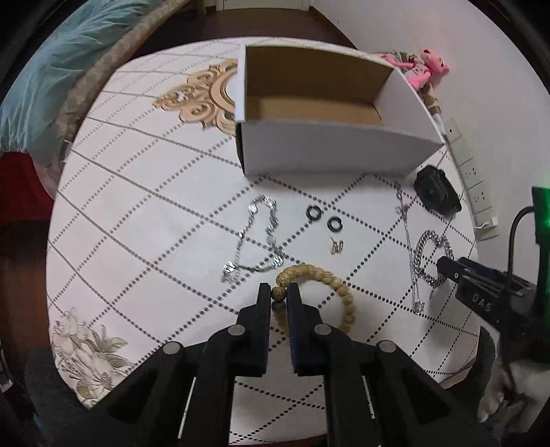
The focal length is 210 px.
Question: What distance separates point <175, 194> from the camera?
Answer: 17.6 cm

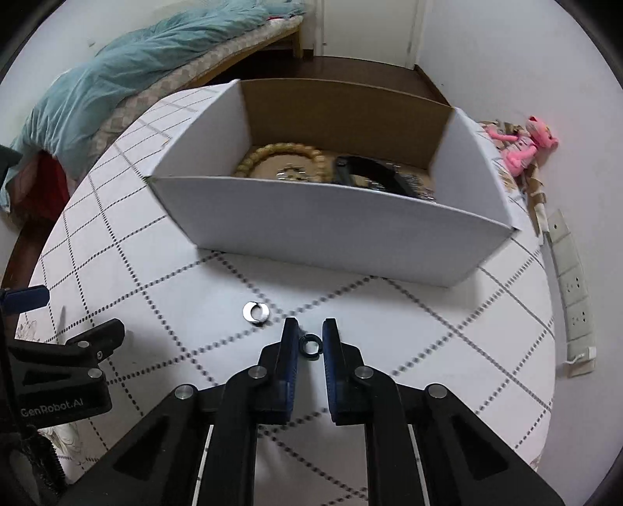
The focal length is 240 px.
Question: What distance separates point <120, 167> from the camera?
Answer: 21.3 cm

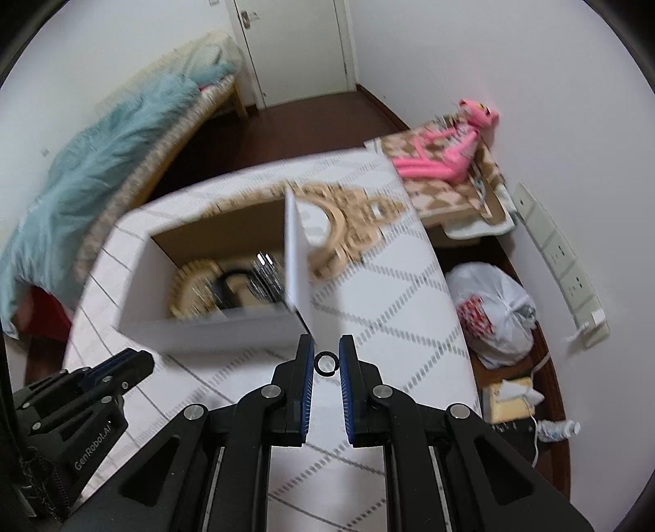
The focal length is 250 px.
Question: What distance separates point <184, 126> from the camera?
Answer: 87.7 cm

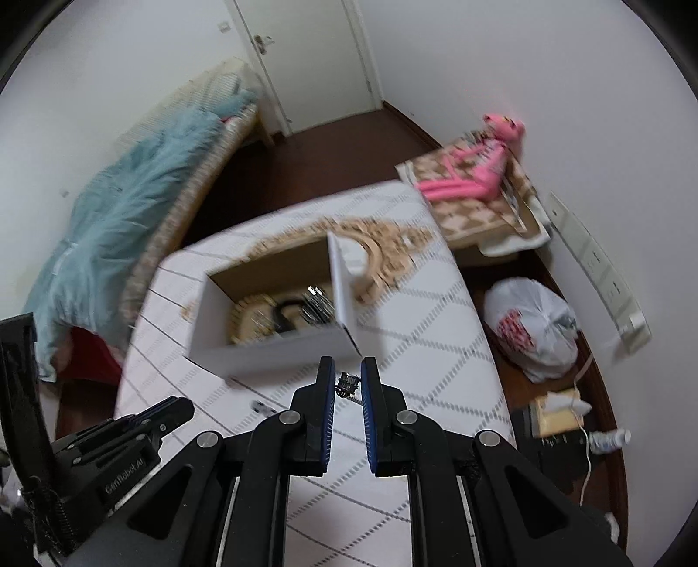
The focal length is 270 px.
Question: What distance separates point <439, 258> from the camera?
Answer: 32.6 cm

